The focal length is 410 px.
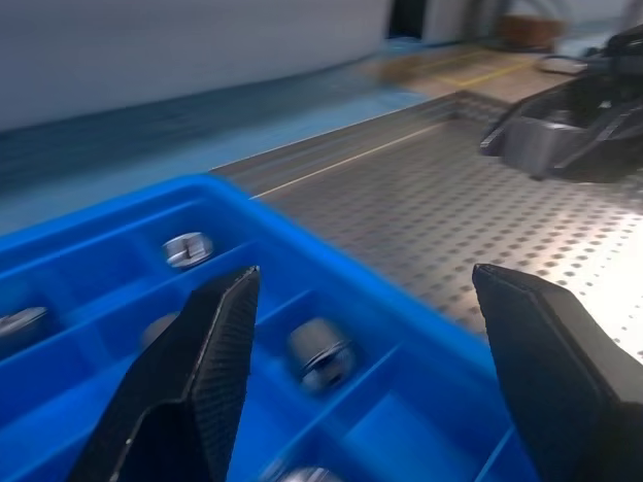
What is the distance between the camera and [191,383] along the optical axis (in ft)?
0.20

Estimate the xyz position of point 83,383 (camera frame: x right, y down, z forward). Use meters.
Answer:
(-0.121, 0.073, 0.205)

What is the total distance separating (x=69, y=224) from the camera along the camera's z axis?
0.768 feet

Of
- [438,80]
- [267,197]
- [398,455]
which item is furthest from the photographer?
[438,80]

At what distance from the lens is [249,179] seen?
0.37 m

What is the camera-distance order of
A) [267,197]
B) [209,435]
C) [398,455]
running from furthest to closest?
[267,197] > [398,455] > [209,435]

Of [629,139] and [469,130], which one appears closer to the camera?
[629,139]

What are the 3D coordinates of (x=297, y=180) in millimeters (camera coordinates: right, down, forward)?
(-24, -60, 406)

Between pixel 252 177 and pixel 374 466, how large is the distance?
270 mm

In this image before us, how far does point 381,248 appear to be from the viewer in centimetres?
32.0

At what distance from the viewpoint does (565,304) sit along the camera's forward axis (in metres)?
0.07

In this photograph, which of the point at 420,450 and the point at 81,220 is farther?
the point at 81,220

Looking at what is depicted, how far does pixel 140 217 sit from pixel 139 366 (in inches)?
8.52

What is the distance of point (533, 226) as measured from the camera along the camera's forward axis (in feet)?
1.16

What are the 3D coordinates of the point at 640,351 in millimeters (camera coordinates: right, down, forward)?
(194, 68, 242)

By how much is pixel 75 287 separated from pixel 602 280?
0.36 metres

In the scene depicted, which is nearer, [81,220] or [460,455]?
[460,455]

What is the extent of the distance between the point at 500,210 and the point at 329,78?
0.43 m

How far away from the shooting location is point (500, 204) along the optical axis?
0.38 metres

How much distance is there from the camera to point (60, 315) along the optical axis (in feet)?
0.74

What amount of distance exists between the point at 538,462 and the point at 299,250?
170 millimetres

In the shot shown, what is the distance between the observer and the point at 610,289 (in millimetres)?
288

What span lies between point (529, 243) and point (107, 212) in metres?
0.31
